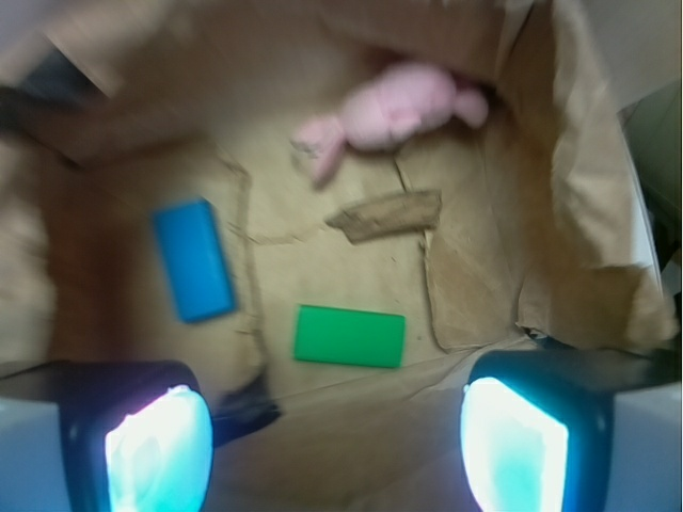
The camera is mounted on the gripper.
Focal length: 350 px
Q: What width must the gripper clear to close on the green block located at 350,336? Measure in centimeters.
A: 3.1cm.
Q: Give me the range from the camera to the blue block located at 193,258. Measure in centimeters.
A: 18.6cm.
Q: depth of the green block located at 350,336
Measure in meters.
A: 0.195m.
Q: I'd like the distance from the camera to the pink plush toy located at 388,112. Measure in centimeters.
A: 17.8cm.
